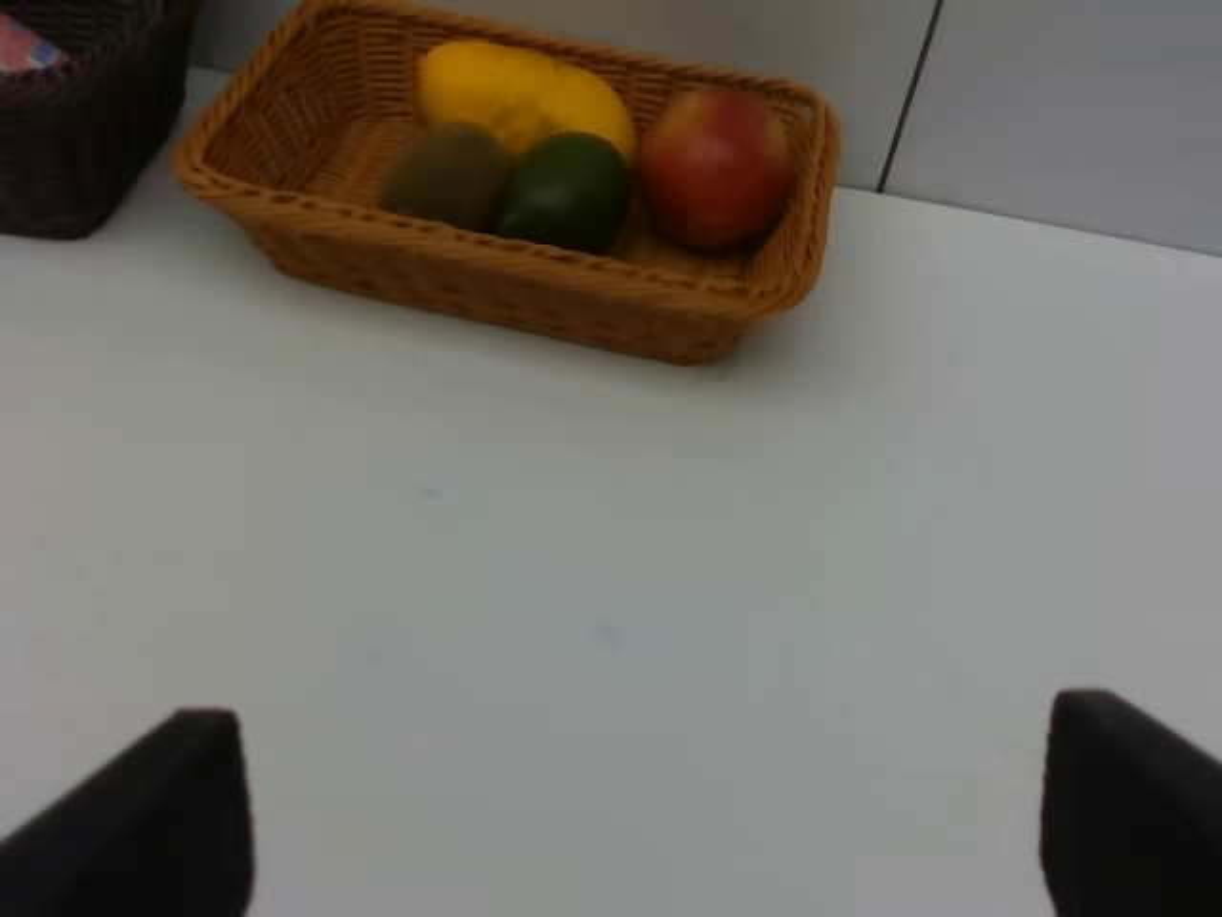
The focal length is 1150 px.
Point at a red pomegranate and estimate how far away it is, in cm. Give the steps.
Location: (715, 167)
Opposite edges: (703, 251), (731, 87)
Size in pixels = √((731 − 703)² + (251 − 87)²) = 166 px
Real size ≈ 8.1 cm
Depth = focal length × real size ÷ size in pixels = 1150 × 8.1 ÷ 166 = 56.1 cm
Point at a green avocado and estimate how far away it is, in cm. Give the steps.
Location: (564, 190)
Opposite edges: (509, 178), (629, 201)
Size in pixels = √((629 − 509)² + (201 − 178)²) = 122 px
Real size ≈ 6.0 cm
Depth = focal length × real size ÷ size in pixels = 1150 × 6.0 ÷ 122 = 56.6 cm
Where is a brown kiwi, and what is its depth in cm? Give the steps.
Location: (445, 174)
Opposite edges: (396, 158), (498, 188)
Size in pixels = √((498 − 396)² + (188 − 158)²) = 106 px
Real size ≈ 5.3 cm
Depth = focal length × real size ÷ size in pixels = 1150 × 5.3 ÷ 106 = 57.5 cm
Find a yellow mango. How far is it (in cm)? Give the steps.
Location: (518, 98)
Opposite edges: (418, 81), (632, 124)
Size in pixels = √((632 − 418)² + (124 − 81)²) = 218 px
Real size ≈ 11.7 cm
Depth = focal length × real size ÷ size in pixels = 1150 × 11.7 ÷ 218 = 61.7 cm
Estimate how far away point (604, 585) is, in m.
0.469
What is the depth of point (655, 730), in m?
0.425
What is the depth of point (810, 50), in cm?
62.8
